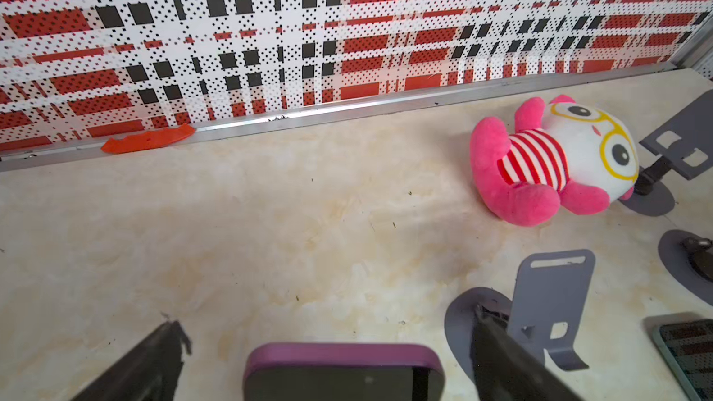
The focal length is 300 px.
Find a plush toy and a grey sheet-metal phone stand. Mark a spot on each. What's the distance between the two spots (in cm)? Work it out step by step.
Plush toy: at (567, 159), depth ≈ 32.5 cm
Grey sheet-metal phone stand: at (543, 309), depth ≈ 21.2 cm
Offset across the image ≈ 14.6 cm
Depth offset = 32.5 - 21.2 = 11.3 cm
Distance = √(offset across the image² + depth offset²) = √(14.6² + 11.3²) = 18.5 cm
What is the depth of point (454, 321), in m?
0.285
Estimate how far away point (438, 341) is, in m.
0.275
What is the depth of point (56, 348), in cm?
25.7
